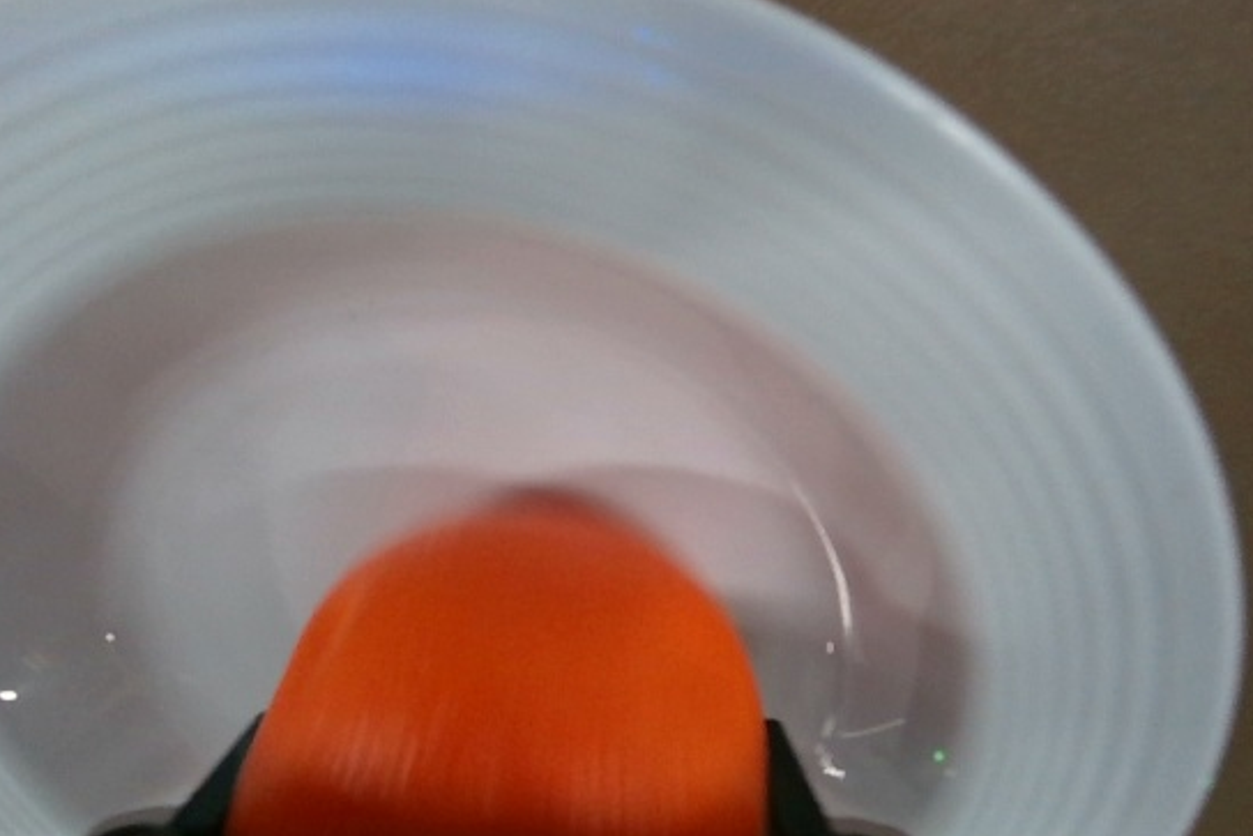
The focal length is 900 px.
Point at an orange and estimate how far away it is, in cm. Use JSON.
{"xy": [500, 784], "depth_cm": 10.7}
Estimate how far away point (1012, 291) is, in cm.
9.3
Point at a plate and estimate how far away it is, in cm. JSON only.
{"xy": [270, 236], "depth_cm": 10.6}
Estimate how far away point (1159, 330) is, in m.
0.12
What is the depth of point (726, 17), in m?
0.08
